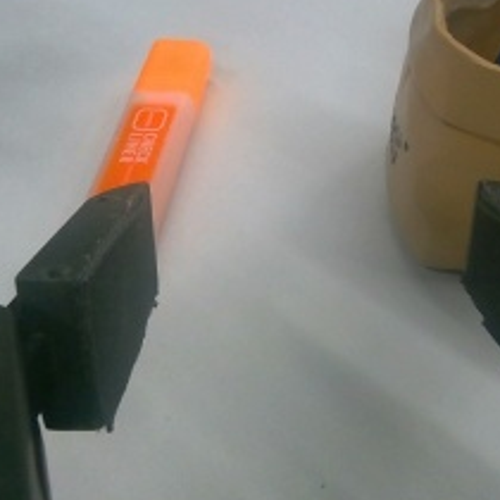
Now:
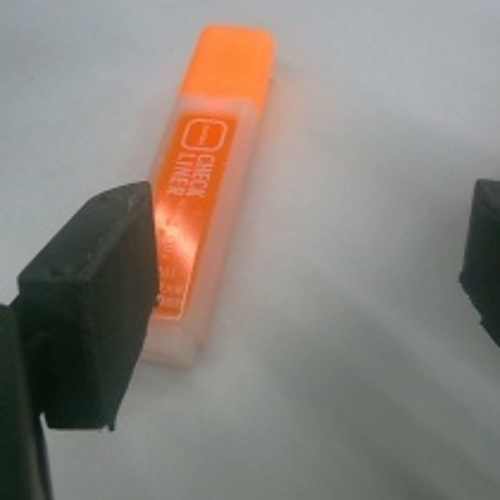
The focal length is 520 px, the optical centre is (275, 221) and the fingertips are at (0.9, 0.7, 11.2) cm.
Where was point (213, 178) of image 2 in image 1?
[154, 151]
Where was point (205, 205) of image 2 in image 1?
[147, 170]
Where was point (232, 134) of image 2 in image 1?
[171, 119]
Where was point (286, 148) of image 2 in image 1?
[219, 132]
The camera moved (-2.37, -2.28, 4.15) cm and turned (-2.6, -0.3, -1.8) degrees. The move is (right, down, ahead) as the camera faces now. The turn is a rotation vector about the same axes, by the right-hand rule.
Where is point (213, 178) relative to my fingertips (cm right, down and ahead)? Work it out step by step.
Same point in image 1: (154, 151)
Lens distortion: small
Without the rotation = (154, 151) rotated by (2.6, 0.3, 1.8) degrees = (159, 123)
Shift in y = 123 - 178 = -55 px
Pixels from centre = 123 - 221 = -98 px
Depth = (focal length × move down - pixels from centre × move ahead) / shift = (520 × (-2.28) - (-98) × 4.15) / (-55) = (-1185.6 - (-406.7)) / (-55) = -778.9 / (-55) = 14.2 cm
Right of the camera = (x - centre x) × depth / focal length = (213 - 275) × 14.2 / 520 = -1.7 cm
Down from the camera = (y - centre y) × depth / focal length = (178 - 221) × 14.2 / 520 = -1.2 cm
From the fingertips = (right, down, depth) - fingertips = (-1.7, -1.2, 14.2) - (0.9, 0.7, 11.2) = (-2.6, -1.9, 3.0) cm
Between the fingers? no
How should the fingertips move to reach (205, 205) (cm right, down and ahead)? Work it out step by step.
Same point in image 1: (147, 170)
Lens distortion: small
Without the rotation = (147, 170) rotated by (2.6, 0.3, 1.8) degrees = (151, 142)
Shift in y = 142 - 205 = -63 px
Pixels from centre = 142 - 221 = -79 px
Depth = (focal length × move down - pixels from centre × move ahead) / shift = (520 × (-2.28) - (-79) × 4.15) / (-63) = (-1185.6 - (-327.85)) / (-63) = -857.75 / (-63) = 13.6 cm
Right of the camera = (x - centre x) × depth / focal length = (205 - 275) × 13.6 / 520 = -1.8 cm
Down from the camera = (y - centre y) × depth / focal length = (205 - 221) × 13.6 / 520 = -0.4 cm
From the fingertips = (right, down, depth) - fingertips = (-1.8, -0.4, 13.6) - (0.9, 0.7, 11.2) = (-2.7, -1.1, 2.4) cm
Between the fingers? no
